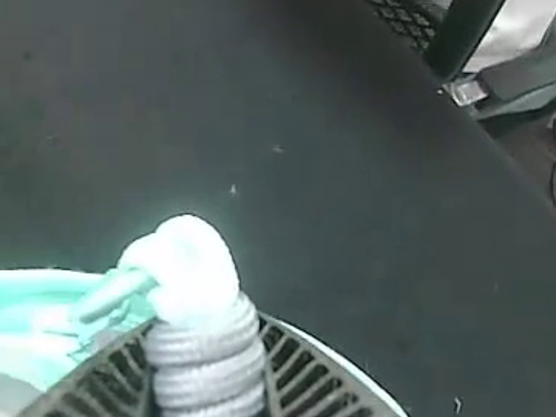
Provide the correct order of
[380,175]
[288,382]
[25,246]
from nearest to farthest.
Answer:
[288,382] → [25,246] → [380,175]

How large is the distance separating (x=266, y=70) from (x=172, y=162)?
101 millimetres

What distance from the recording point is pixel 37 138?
401 millimetres

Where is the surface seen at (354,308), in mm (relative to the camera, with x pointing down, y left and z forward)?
(59, -45, 418)

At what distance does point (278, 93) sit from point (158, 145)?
3.71 inches

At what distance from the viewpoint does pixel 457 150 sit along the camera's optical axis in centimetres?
49.4

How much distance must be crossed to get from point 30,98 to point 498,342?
1.048 ft

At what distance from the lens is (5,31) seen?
42.4cm

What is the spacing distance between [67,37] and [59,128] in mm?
66

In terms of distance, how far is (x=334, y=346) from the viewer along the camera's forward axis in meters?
0.40

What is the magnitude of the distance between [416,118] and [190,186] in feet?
0.57

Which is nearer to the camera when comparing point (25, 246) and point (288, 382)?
point (288, 382)

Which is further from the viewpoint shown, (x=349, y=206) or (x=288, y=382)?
(x=349, y=206)

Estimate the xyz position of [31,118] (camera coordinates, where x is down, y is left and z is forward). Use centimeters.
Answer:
(-5.3, 14.3, 40.5)

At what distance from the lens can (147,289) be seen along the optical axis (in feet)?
0.37

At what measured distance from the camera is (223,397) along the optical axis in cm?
10.9

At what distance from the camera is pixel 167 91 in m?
0.44

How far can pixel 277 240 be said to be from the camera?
1.382ft

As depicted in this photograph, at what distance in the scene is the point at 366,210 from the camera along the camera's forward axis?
0.45 meters

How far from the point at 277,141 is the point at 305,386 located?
0.35 meters

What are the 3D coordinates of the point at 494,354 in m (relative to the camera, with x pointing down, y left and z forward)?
(0.089, -0.133, 0.434)

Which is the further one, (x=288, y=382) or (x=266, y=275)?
(x=266, y=275)

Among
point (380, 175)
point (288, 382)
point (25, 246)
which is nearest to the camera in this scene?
point (288, 382)
